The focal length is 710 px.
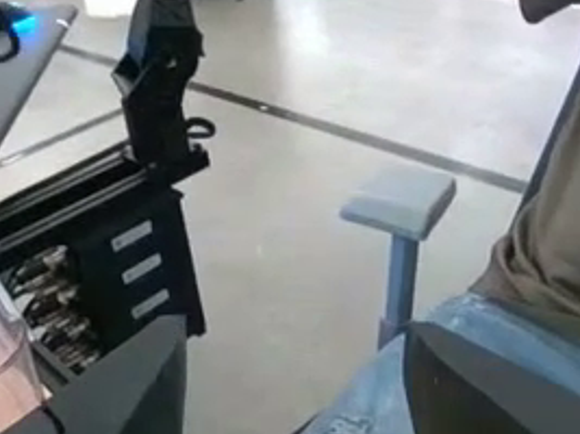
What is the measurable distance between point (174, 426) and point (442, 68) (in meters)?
3.085

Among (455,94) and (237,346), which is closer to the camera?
(237,346)

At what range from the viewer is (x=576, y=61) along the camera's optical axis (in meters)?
2.942

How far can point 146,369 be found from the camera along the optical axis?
0.084m

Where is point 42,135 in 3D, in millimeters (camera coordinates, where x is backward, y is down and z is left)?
(-2799, -332, 1013)

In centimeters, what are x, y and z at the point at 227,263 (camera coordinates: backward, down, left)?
(-196.5, 13.1, 18.0)

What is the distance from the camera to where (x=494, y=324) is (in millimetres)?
668

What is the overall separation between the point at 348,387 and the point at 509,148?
1.865m

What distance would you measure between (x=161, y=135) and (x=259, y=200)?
1.561 m

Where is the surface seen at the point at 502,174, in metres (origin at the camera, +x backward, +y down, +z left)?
(-2.240, -0.130, -0.653)

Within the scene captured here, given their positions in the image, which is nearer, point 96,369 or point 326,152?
point 96,369

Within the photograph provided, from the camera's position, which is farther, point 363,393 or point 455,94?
point 455,94

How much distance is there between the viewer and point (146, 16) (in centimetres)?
62.6

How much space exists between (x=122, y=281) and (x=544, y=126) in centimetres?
211.2

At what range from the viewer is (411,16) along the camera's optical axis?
3.693 meters

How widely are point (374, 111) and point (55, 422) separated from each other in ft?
8.958

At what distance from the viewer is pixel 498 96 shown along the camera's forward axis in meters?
2.741

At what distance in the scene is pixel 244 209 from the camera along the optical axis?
7.267 ft

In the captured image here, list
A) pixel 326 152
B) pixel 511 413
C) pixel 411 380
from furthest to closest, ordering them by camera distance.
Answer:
pixel 326 152 > pixel 411 380 > pixel 511 413

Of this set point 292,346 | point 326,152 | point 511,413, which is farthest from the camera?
point 326,152

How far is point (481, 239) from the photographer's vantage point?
1951 millimetres

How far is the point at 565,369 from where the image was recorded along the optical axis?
0.611 m

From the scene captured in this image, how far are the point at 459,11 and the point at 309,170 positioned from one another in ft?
5.645
